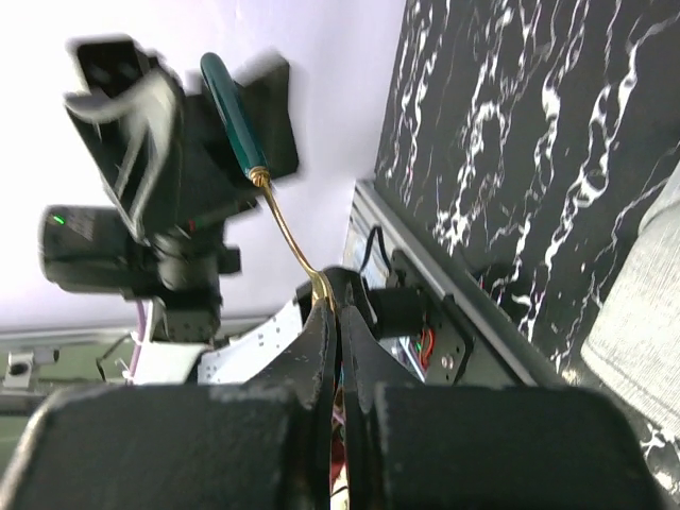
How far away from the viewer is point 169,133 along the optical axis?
164 mm

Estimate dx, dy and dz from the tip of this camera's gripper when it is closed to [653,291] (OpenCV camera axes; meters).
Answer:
(0.167, -0.002, 0.070)

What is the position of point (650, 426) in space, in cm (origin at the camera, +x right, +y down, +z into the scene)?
(18.5, 10.1, 24.9)

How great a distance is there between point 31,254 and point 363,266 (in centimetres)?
53.2

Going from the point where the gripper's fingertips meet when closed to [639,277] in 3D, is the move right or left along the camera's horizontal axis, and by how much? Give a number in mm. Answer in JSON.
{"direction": "right", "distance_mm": 163}

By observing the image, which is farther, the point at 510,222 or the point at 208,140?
the point at 510,222

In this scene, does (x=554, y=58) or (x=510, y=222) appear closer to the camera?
(x=554, y=58)

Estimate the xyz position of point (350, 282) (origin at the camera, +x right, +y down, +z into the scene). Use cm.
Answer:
(0.6, 2.4, 45.3)

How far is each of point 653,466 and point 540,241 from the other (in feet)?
0.539

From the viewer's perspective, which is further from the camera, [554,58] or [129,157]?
[554,58]

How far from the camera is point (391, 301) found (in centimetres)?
47.6

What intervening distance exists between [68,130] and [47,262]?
394mm

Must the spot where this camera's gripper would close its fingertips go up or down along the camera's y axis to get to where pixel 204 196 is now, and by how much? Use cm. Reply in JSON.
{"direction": "up", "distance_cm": 5.5}

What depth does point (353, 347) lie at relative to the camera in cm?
10.0

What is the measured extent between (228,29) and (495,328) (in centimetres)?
51.0

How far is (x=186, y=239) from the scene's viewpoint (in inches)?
10.99

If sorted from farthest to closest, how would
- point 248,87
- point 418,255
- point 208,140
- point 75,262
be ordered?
point 418,255 → point 75,262 → point 208,140 → point 248,87

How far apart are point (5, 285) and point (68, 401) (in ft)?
2.689

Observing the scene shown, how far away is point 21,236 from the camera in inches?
24.91

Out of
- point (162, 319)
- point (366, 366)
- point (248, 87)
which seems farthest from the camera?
point (162, 319)

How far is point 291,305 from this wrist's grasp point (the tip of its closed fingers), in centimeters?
32.8

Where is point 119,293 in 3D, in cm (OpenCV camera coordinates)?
(-17.2, 2.6, 31.7)

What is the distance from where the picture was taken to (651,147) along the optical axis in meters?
0.244

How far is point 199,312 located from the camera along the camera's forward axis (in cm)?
34.2

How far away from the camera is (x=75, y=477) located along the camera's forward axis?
30 mm

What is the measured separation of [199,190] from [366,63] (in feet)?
1.583

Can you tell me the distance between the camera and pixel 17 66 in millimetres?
520
